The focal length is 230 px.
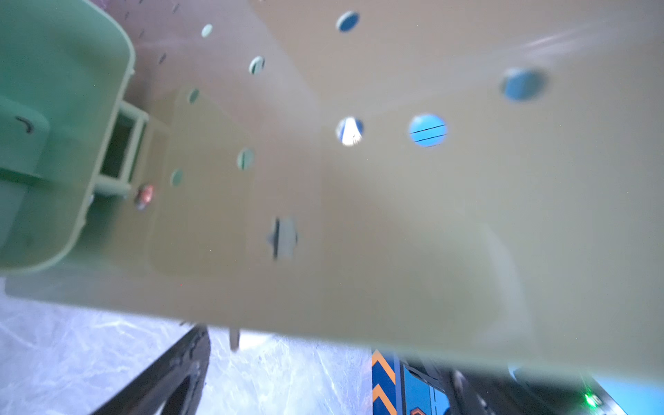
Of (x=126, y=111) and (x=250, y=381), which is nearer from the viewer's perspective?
(x=126, y=111)

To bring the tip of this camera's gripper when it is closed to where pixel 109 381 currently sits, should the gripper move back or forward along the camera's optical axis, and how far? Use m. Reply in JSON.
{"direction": "forward", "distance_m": 0.063}

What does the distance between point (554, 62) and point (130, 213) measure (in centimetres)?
11.9

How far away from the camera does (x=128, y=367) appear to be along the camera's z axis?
16.8cm

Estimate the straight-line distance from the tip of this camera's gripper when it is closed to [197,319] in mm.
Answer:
54

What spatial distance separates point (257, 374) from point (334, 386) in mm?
238

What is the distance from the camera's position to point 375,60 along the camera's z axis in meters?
0.052

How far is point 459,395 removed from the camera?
0.275ft

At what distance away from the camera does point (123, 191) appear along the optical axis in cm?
8.8

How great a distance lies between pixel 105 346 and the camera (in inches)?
6.22

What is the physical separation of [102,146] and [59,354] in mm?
142

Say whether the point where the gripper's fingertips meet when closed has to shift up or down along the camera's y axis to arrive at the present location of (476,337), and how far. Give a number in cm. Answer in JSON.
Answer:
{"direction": "up", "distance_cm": 3.3}

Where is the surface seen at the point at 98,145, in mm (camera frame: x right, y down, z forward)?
(-83, -20, 85)

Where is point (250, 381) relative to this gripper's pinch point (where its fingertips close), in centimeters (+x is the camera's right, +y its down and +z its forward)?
(-8.5, 13.9, 16.8)

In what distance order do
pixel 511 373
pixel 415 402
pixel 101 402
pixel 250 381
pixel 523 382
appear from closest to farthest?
1. pixel 511 373
2. pixel 523 382
3. pixel 101 402
4. pixel 250 381
5. pixel 415 402

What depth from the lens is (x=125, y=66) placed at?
9.4 cm

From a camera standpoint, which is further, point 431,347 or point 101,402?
point 101,402

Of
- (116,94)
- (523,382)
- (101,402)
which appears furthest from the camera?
(101,402)

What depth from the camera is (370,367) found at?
63.4 cm

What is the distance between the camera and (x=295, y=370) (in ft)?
1.114

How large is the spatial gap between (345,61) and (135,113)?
3.54 inches

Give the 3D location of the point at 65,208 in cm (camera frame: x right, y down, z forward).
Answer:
(-9.3, 0.2, 8.3)

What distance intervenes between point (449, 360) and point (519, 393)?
5.2 cm

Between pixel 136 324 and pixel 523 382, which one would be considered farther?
pixel 136 324

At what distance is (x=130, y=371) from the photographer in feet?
0.552

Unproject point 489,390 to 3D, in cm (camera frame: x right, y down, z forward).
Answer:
(4.9, 5.2, 6.9)

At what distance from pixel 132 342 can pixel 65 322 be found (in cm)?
4.3
